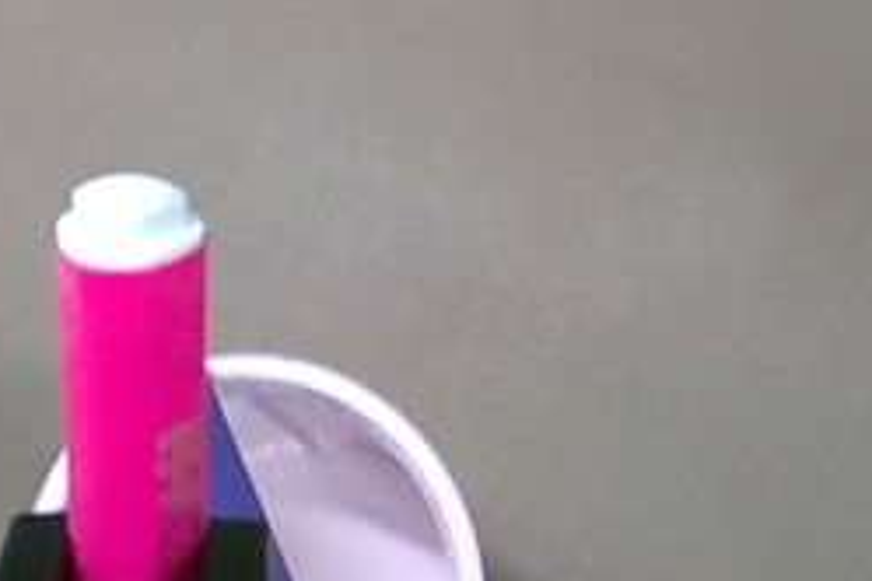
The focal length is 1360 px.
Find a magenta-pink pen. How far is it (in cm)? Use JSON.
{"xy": [131, 239], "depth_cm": 12.9}
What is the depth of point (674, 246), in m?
0.359
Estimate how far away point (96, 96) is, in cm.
40.9
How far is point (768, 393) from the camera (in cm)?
34.2
